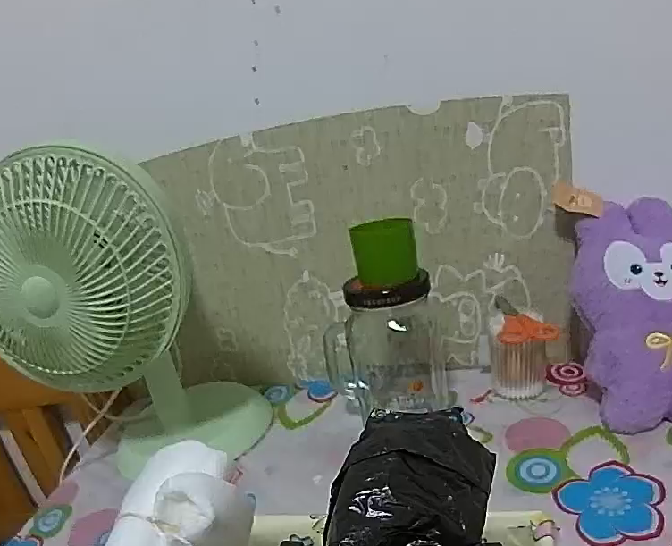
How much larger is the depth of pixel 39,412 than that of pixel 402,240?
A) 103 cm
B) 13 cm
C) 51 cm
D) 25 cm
D)
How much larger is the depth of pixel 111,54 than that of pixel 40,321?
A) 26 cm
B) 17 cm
B)
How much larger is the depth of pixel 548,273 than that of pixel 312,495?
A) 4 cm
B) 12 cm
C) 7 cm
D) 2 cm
B)
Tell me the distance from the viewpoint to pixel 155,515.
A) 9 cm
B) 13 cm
B)
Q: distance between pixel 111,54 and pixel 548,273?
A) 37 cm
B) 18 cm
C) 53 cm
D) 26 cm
C)
